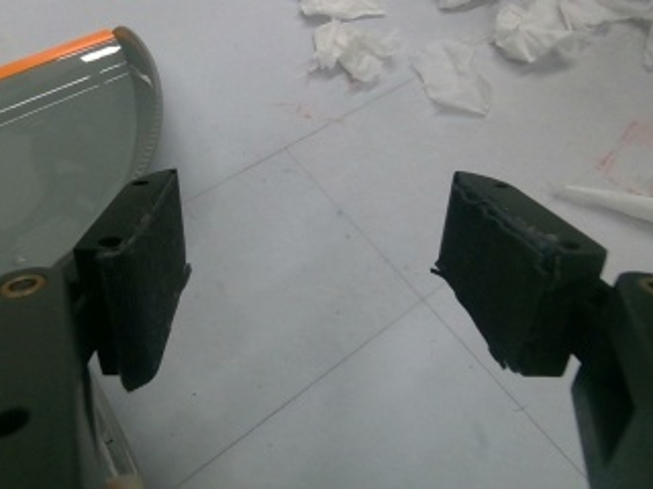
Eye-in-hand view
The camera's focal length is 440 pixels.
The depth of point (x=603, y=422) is 72 mm.
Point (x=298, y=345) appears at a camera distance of 163 mm.
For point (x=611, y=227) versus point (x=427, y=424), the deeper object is point (x=611, y=227).
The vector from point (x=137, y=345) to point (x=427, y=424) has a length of 110 mm.
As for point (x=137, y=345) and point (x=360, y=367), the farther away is point (x=360, y=367).
